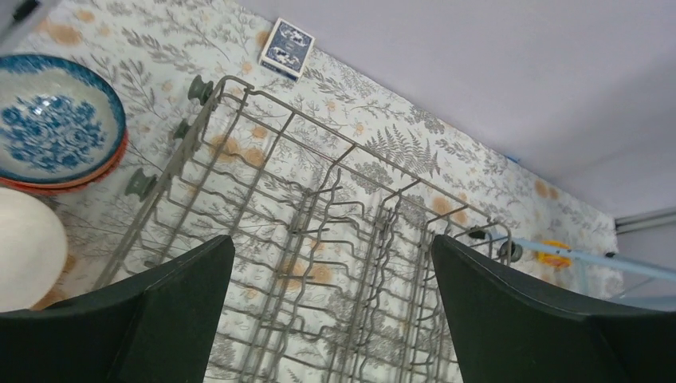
Is 0.76 m more than the distance from the fingertips to the blue bowl at (x=62, y=111)? (yes/no)
yes
Along the gripper's forward direction, how far do the fingertips have left to the plain white bowl at (x=33, y=241)? A rough figure will do. Tell me briefly.
Approximately 0.08 m.
How far does the plain white bowl at (x=33, y=241) sit to either side of the jaws? A rough figure will do. Tell me briefly.
Estimate: 0.27 m to the left.
